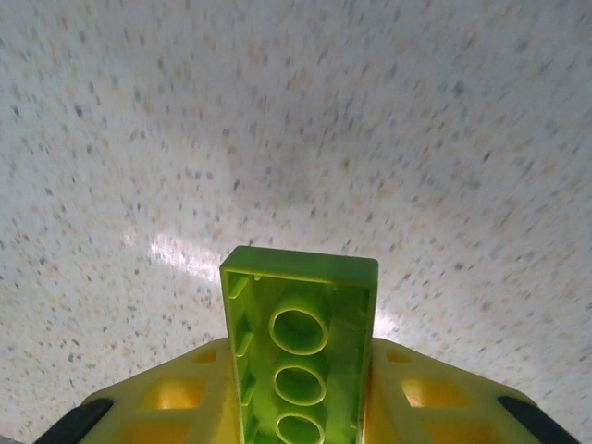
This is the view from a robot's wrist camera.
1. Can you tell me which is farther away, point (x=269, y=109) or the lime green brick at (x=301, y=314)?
point (x=269, y=109)
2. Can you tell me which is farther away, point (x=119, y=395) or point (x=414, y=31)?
point (x=414, y=31)
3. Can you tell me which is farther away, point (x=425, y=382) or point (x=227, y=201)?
point (x=227, y=201)
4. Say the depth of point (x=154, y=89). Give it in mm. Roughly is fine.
147
